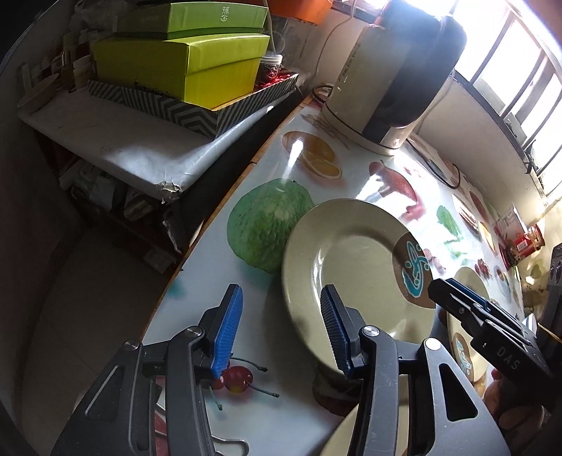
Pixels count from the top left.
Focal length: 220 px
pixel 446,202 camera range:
28.8 cm.
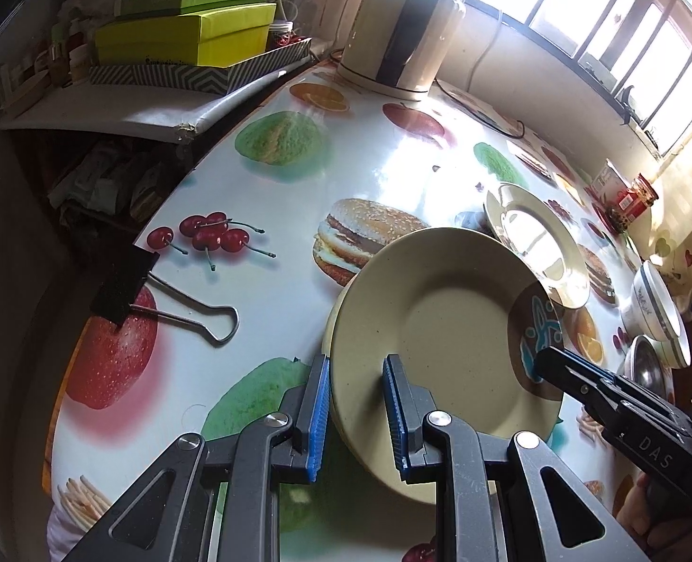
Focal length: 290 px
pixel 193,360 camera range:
13.0 cm.
